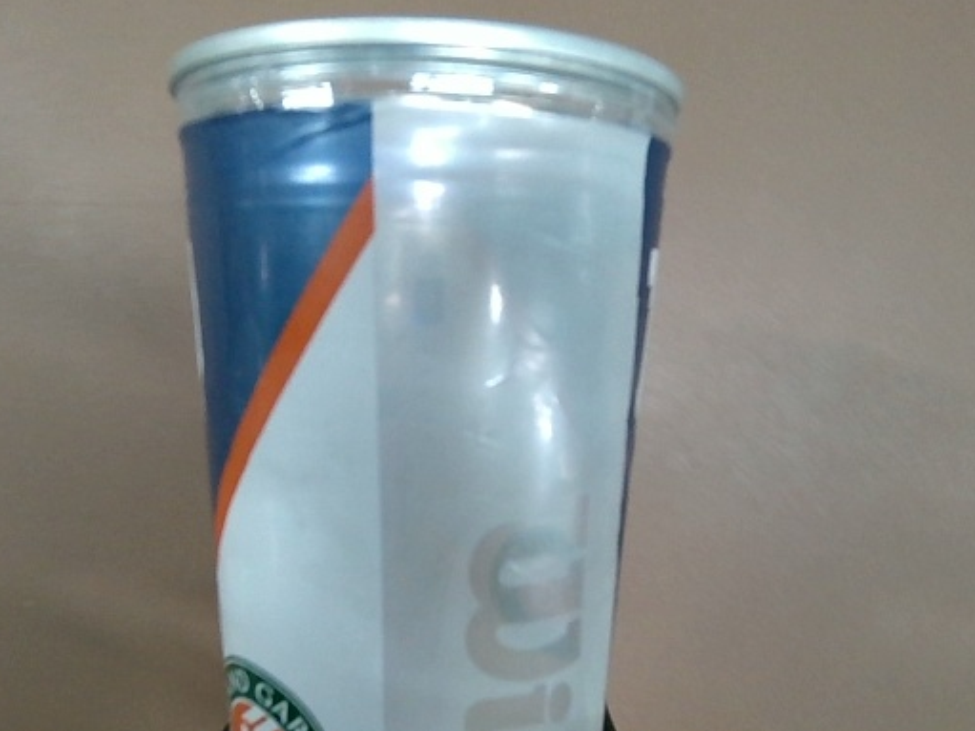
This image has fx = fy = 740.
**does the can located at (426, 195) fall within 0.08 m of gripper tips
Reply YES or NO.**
NO

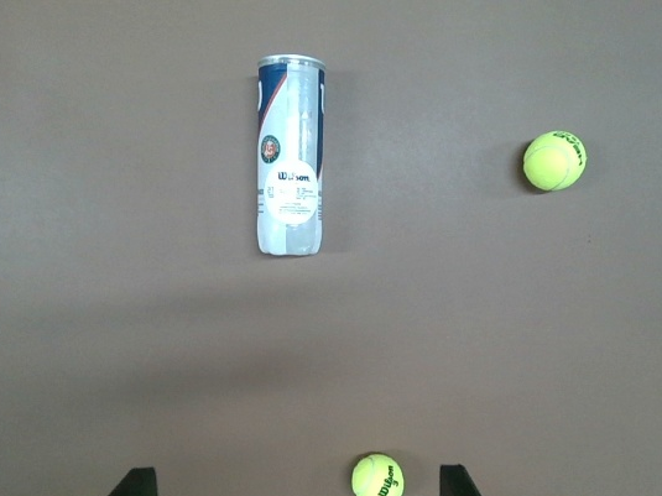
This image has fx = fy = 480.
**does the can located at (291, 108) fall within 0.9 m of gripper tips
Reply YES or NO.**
YES

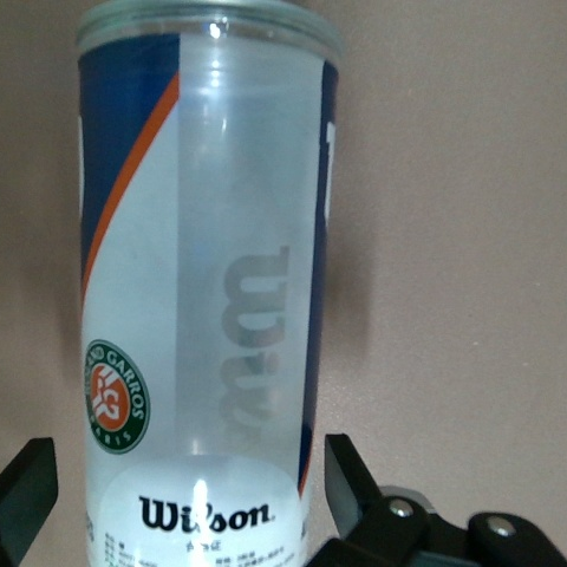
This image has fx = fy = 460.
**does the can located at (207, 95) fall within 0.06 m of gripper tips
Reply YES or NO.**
NO

